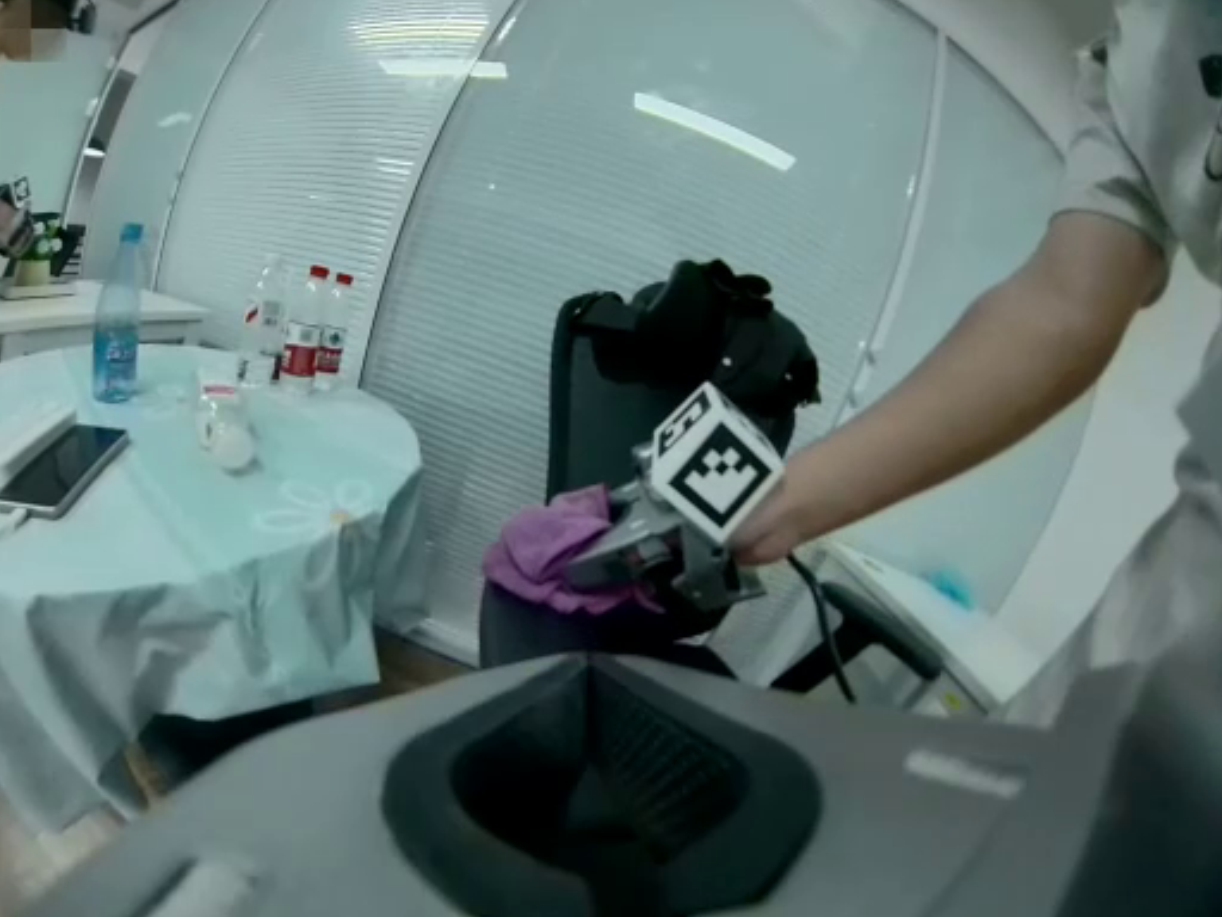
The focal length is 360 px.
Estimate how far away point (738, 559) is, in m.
0.249
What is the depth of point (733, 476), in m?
0.211
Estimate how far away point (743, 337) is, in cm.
54.3
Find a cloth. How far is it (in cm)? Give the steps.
Pixel: (540, 543)
Endpoints: (538, 506), (570, 614)
Size in the image = √((570 - 538)² + (614 - 506)²) = 113 px
True size ≈ 9.3 cm
Distance from the camera = focal length · true size / size in the image = 360 · 9.3 / 113 = 29.6 cm
